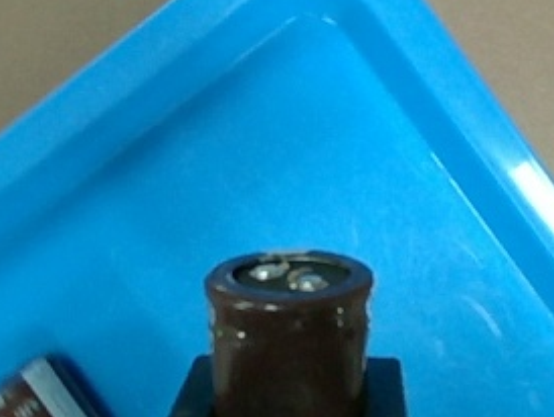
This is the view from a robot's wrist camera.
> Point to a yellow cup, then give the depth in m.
I can't see the yellow cup here.
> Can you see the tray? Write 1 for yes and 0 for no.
1
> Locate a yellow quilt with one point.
I can't tell, because I don't see any yellow quilt.
